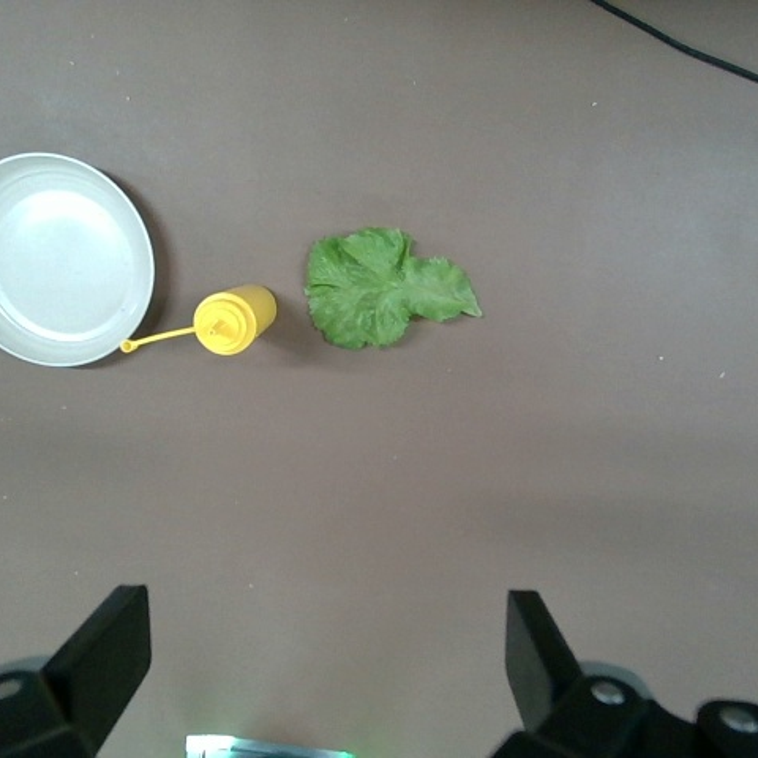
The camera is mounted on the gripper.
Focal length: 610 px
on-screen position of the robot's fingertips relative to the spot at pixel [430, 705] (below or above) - above
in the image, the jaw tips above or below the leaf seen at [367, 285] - below
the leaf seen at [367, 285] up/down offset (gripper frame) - up 102 mm
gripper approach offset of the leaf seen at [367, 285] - 437 mm
